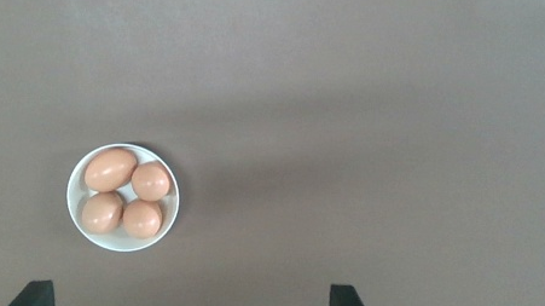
Determine the physical width of the egg bowl.
a) 20.4 centimetres
b) 34.5 centimetres
c) 7.2 centimetres
d) 12.1 centimetres
d

From where this photo was taken, how far away is the egg bowl?
a) 121.9 centimetres
b) 79.1 centimetres
c) 51.3 centimetres
c

